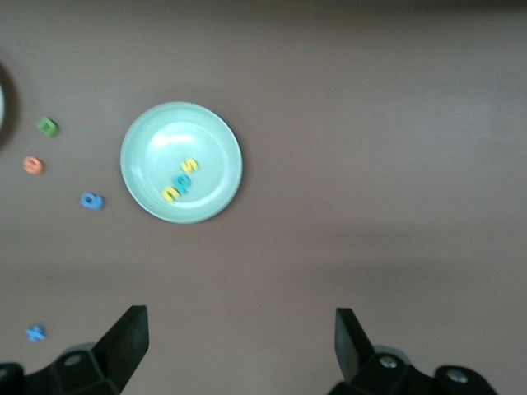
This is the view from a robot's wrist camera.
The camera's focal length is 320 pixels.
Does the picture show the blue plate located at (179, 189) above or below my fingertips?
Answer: Above.
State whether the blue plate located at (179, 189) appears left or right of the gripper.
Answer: Left.
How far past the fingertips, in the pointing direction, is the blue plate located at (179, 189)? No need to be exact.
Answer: 40 centimeters.
